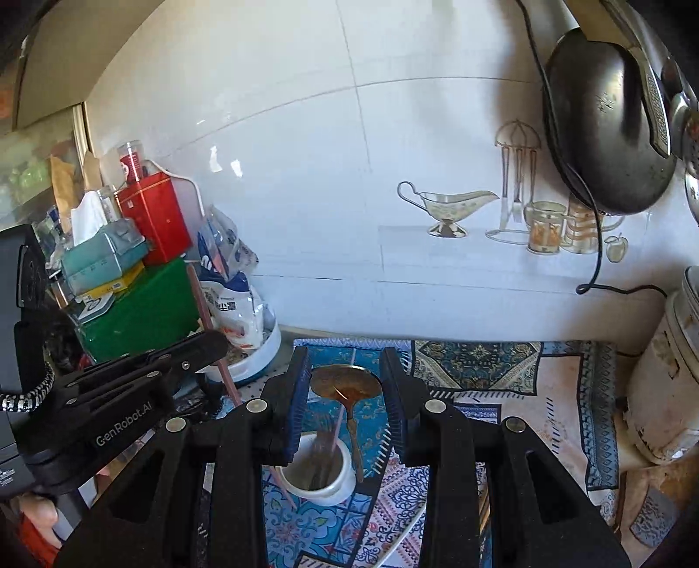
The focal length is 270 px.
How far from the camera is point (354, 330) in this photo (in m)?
0.51

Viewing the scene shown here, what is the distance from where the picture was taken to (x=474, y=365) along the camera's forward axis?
1.410ft

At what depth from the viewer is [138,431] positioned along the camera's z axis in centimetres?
6.7

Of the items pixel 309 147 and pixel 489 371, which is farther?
pixel 489 371

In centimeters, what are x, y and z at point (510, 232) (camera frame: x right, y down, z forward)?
(22.5, -7.5, 30.3)

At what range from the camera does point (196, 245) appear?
0.53m

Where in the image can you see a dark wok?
(607, 122)

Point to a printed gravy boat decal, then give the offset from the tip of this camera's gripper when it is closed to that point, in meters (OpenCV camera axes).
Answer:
[446,208], offset (0.135, -0.142, 0.193)

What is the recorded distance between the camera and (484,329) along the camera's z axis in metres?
0.40

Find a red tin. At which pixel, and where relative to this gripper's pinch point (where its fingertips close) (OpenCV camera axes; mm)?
(153, 219), offset (-379, -176, 303)

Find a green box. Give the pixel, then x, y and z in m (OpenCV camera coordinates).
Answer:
[140, 310], at (-0.383, 0.042, 0.408)

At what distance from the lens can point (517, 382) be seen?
387 mm

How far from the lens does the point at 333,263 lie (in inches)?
17.31

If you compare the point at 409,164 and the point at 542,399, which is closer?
the point at 409,164

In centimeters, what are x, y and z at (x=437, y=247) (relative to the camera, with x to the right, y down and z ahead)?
(13.3, -5.8, 35.8)

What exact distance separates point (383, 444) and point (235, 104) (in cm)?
57.5

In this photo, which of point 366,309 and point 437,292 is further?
point 366,309

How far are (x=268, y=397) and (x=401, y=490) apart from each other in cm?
33.5

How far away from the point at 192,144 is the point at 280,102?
208 mm

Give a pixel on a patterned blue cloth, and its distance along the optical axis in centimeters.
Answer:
(476, 363), 42.5 centimeters

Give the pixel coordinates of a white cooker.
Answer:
(664, 376)

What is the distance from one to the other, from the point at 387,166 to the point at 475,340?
1.040 feet

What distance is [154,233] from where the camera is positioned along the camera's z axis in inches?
17.42
